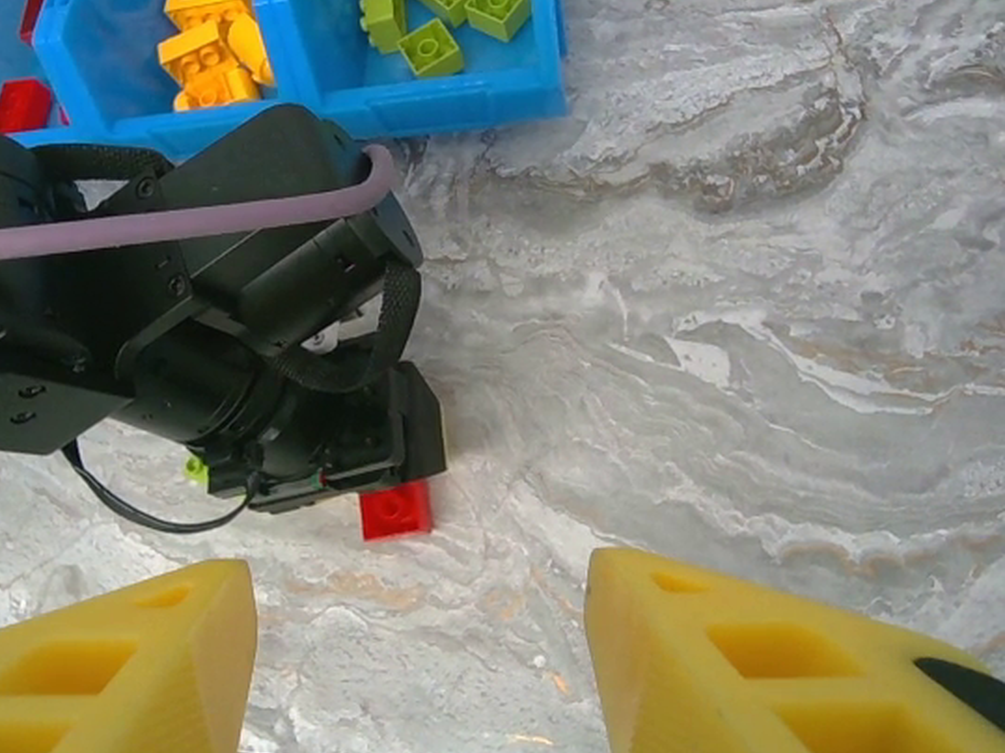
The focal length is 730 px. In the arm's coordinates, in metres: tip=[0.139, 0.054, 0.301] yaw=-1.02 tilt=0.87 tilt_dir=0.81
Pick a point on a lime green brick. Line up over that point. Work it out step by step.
Lime green brick: at (496, 8)
Spot straight below the gripper: (594, 601)
Gap right in the image ~ -0.021 m
Gap up in the image ~ 0.350 m
Image right, in the arm's axes = (cos(yaw), sin(yaw)) = (cos(-1.02), sin(-1.02)) = (0.523, -0.852)
Image up, in the arm's axes = (-sin(yaw), cos(yaw)) = (0.852, 0.523)
Move = gap right * image right + gap up * image up = -0.021 * (0.523, -0.852) + 0.350 * (0.852, 0.523) = (0.287, 0.201) m
Goal = tip + move = (0.139, 0.054) + (0.287, 0.201) = (0.426, 0.255) m
Distance to move = sqrt(0.287**2 + 0.201**2) = 0.350 m
Already lined up (within 0.02 m)? 0.350 >= 0.02, so no
